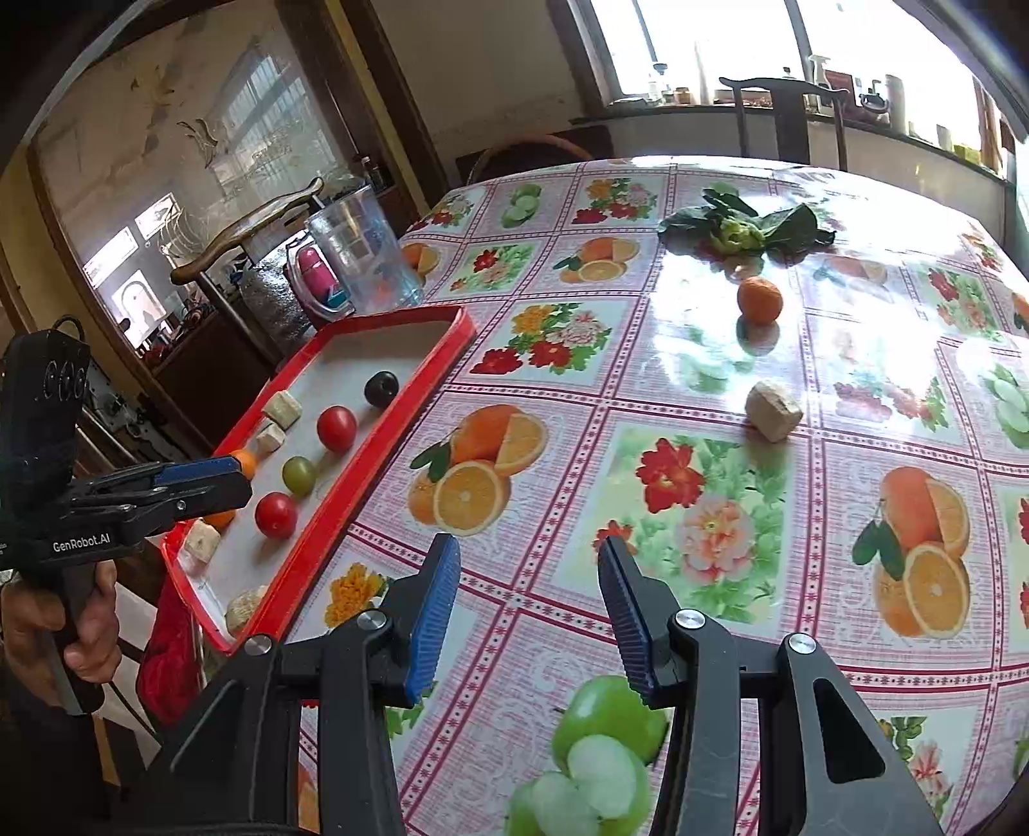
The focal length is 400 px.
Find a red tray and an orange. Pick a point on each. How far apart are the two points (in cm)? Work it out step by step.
Red tray: at (298, 570), depth: about 18.5 cm
Orange: at (469, 500), depth: about 20.9 cm
Difference across the image: about 10.4 cm
Depth difference = 20.9 - 18.5 = 2.4 cm
Straight-line distance = sqrt(difference across the image^2 + depth difference^2) = sqrt(10.4^2 + 2.4^2) = 10.7 cm
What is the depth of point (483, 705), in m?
0.136
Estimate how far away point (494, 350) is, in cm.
30.1
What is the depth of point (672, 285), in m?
0.289
